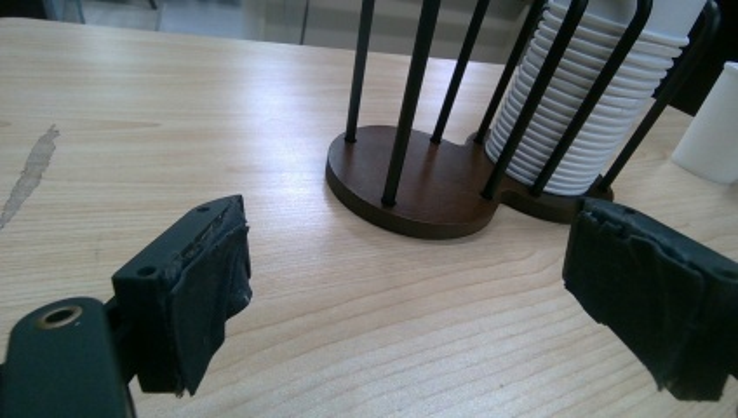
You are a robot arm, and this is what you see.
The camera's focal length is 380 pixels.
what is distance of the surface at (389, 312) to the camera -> 0.157 m
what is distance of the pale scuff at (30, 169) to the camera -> 0.180 m
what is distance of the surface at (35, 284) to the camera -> 0.134 m
